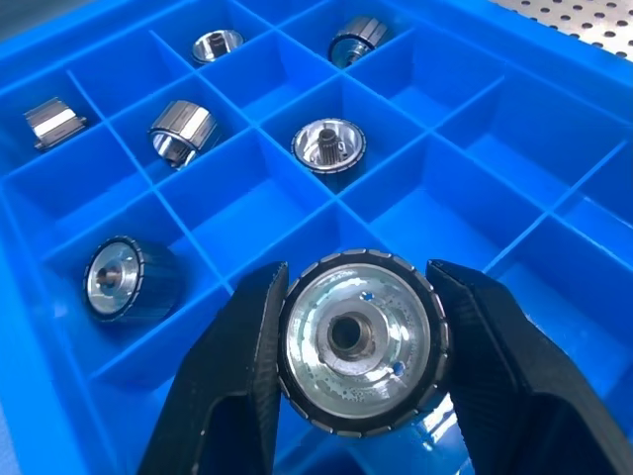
**Question:** What's the camera depth reading for the roller at pixel (361,341) in centimeters?
**Answer:** 7.8

**Question:** Depth to the spot at pixel (255,208), please. Answer in centimeters.
**Answer:** 19.3

**Question:** How far away from the viewer does the spot at pixel (616,15) sit in centimeters?
**Answer:** 26.0

**Question:** What depth does the camera see the spot at pixel (528,210) at in centimeters?
**Answer:** 14.2

